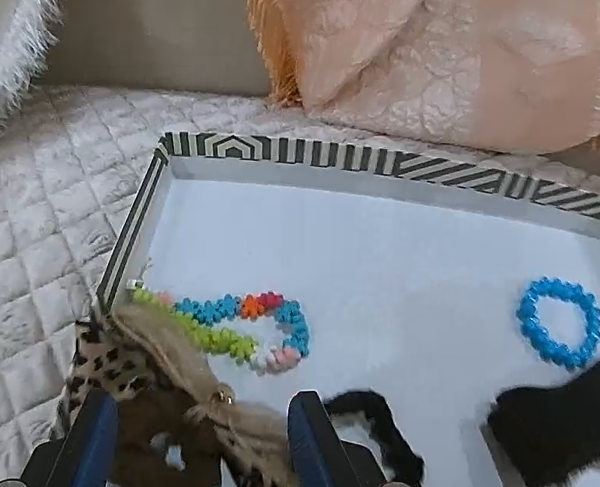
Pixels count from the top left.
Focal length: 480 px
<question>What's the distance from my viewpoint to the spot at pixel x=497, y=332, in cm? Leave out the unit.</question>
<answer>25.2</answer>
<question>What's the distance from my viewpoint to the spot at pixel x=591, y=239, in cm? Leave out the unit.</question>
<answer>31.3</answer>
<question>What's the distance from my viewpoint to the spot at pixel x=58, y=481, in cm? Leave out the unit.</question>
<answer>7.0</answer>
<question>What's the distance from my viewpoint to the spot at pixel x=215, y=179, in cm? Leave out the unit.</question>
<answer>30.6</answer>
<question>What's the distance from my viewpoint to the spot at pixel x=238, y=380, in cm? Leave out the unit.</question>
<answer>21.9</answer>
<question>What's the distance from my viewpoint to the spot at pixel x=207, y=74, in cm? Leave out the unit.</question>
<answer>41.7</answer>
